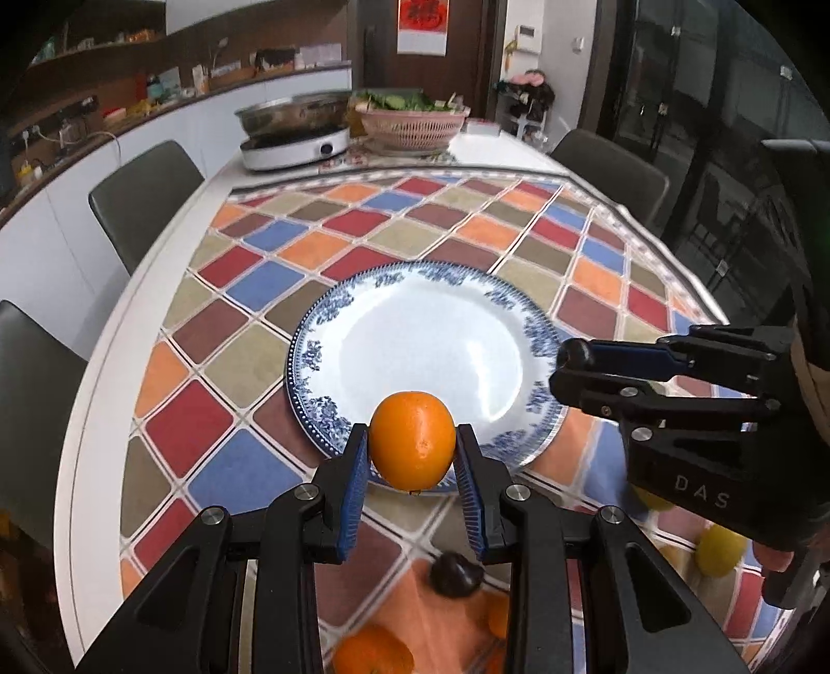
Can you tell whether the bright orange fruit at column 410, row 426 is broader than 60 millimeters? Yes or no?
No

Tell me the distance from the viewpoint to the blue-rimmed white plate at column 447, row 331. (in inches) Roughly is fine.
Approx. 10 inches

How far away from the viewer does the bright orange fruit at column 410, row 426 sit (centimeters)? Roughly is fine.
Approx. 11 centimeters

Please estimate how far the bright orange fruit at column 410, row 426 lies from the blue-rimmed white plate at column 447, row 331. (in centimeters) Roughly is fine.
Approx. 16 centimeters

